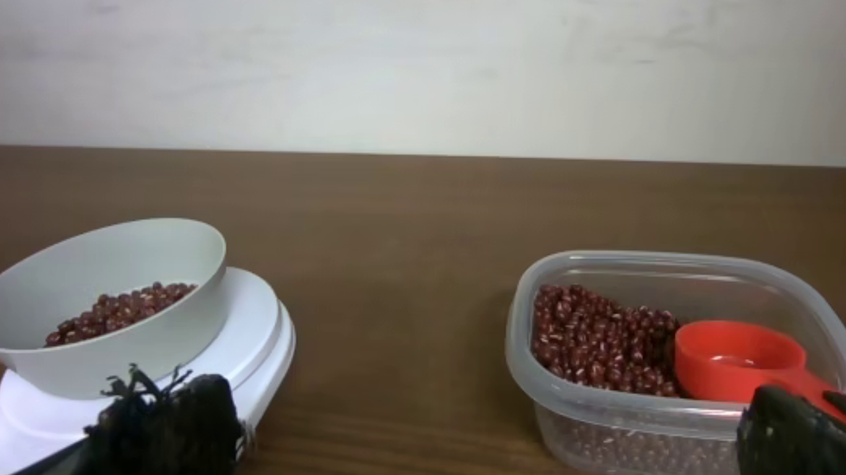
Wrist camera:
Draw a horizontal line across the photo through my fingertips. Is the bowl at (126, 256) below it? No
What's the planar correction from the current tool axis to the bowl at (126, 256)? 238 mm left, 93 mm down
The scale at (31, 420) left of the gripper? Yes
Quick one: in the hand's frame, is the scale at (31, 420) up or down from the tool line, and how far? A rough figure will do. 130 mm down
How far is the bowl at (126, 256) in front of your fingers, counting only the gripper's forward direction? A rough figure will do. 221 mm
